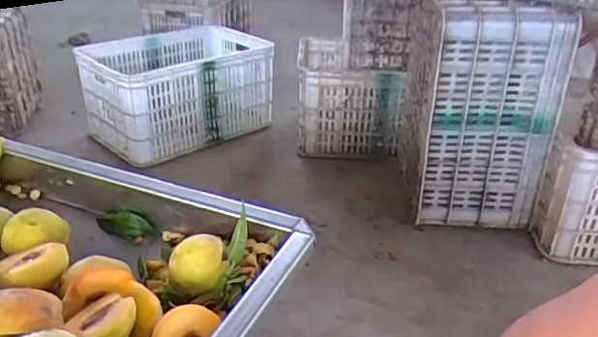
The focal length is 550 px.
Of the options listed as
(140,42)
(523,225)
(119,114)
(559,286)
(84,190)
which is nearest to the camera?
(84,190)

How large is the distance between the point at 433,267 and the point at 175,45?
1.056 m

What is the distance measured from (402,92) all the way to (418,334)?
28.00 inches

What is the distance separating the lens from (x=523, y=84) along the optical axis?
1165 mm

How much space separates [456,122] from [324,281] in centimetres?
44.5

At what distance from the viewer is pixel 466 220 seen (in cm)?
130.7

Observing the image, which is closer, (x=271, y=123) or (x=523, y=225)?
(x=523, y=225)

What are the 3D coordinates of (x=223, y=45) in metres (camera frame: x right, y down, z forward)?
(-0.228, -0.370, 1.649)

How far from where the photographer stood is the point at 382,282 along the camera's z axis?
1123 mm

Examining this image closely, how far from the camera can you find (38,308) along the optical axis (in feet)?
1.251

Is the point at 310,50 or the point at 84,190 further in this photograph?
the point at 310,50

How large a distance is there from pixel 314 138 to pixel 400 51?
341mm

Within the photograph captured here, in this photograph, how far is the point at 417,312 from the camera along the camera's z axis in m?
1.027

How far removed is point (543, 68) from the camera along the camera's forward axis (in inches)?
45.06

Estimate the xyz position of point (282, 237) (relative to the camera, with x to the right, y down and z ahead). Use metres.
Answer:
(-0.016, 0.067, 0.533)

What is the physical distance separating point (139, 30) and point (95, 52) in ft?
2.516

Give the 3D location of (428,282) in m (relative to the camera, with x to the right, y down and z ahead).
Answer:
(0.270, 0.238, 1.152)

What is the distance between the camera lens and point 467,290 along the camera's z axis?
116.3cm

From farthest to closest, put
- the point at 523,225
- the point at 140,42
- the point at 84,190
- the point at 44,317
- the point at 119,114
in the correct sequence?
the point at 140,42 > the point at 119,114 > the point at 523,225 > the point at 84,190 > the point at 44,317

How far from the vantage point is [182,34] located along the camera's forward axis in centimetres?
169.1

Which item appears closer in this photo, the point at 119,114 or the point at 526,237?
the point at 526,237

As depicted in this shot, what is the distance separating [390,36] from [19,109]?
1138mm

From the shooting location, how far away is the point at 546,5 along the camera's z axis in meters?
1.122
